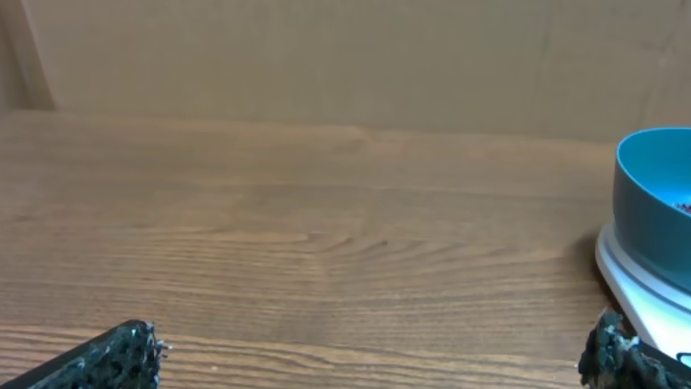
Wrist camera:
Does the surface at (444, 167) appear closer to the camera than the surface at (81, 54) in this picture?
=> Yes.
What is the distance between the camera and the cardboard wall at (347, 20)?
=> 557 millimeters.
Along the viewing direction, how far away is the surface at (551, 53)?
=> 541 millimeters.
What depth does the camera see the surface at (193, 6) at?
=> 575 millimeters.
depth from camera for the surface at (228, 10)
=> 572 millimeters.
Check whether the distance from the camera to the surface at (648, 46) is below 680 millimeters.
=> Yes.
